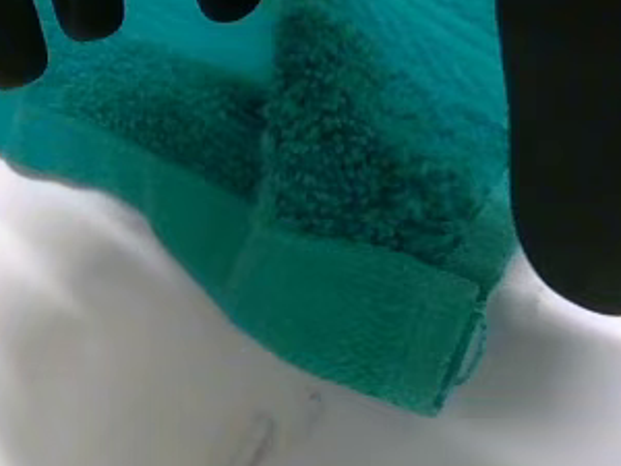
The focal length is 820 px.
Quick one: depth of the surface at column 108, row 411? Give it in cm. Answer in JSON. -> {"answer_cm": 16.6}
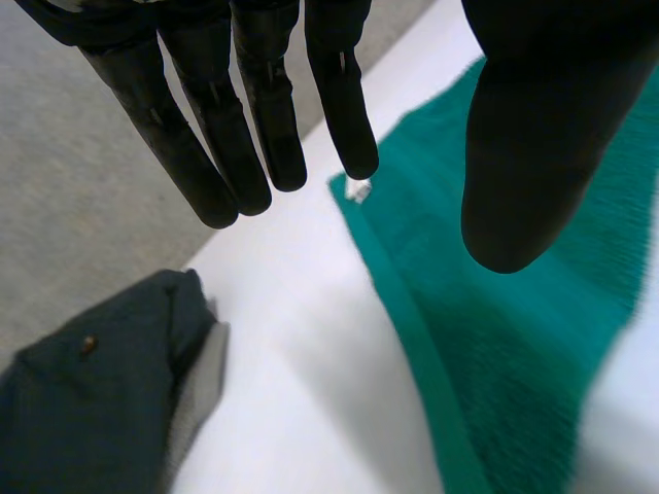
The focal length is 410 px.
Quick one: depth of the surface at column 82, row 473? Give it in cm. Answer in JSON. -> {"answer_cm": 27.0}
